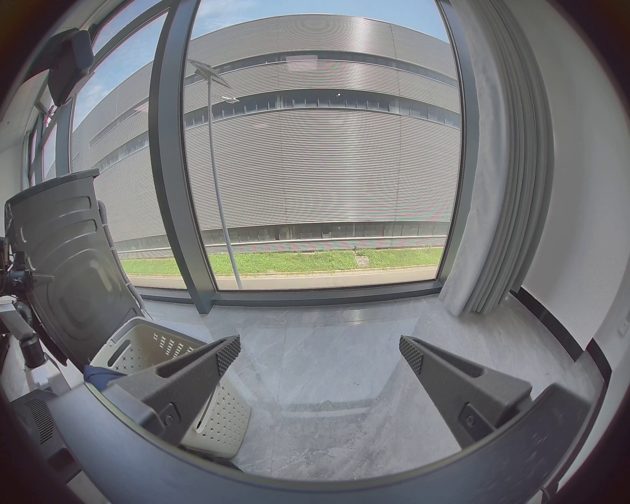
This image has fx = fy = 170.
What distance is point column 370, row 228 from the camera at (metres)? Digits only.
0.841

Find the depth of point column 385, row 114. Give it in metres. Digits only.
0.602

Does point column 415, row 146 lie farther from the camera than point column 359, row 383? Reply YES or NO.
YES.

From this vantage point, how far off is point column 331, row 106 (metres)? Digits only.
0.590

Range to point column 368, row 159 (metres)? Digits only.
0.696

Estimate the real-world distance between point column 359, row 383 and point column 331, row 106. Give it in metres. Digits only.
1.101

